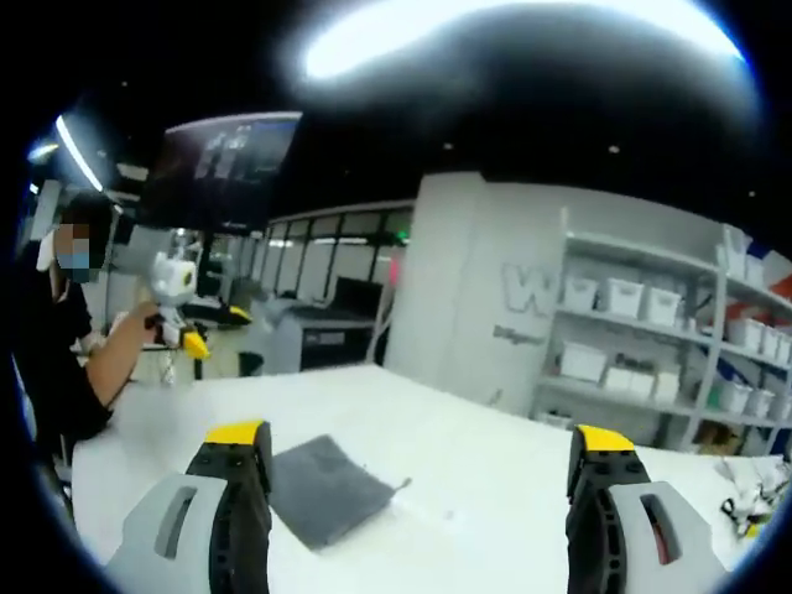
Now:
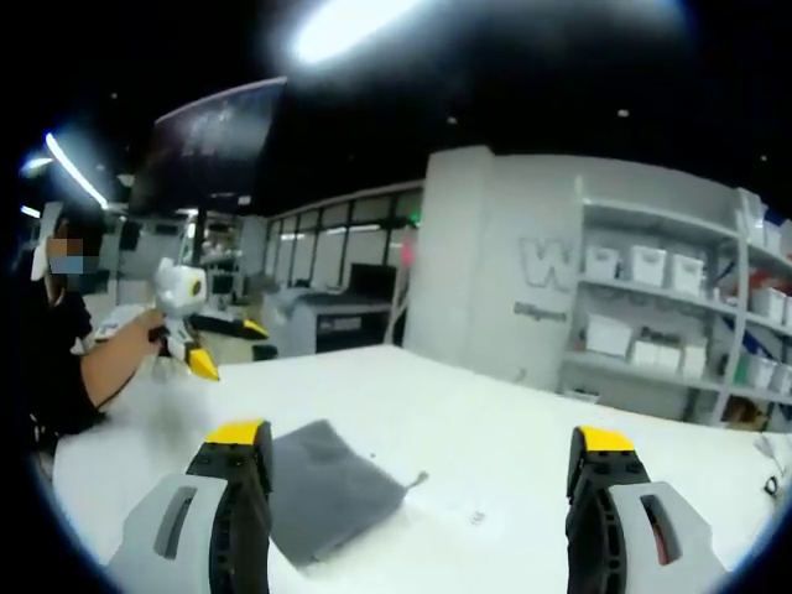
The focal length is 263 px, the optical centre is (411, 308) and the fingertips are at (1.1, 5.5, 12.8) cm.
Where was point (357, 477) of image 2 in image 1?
[351, 480]
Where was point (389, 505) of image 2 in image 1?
[379, 504]
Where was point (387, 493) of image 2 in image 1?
[378, 494]
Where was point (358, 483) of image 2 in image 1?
[352, 485]
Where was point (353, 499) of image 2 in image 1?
[347, 497]
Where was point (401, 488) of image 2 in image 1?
[390, 490]
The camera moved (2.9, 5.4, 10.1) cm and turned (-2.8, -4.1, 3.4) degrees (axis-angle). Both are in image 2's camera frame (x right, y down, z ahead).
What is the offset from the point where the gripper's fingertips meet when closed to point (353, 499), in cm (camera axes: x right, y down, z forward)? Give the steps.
Same point in image 1: (347, 497)
Lens distortion: too large to triangulate
Estimated depth ≈ 23.3 cm
Right of the camera ≈ -6.6 cm
Down from the camera ≈ 21.4 cm
From the fingertips = (right, down, depth) - fingertips = (-6.6, 21.4, 23.3) - (1.1, 5.5, 12.8) = (-7.7, 15.9, 10.5) cm
Between the fingers? no
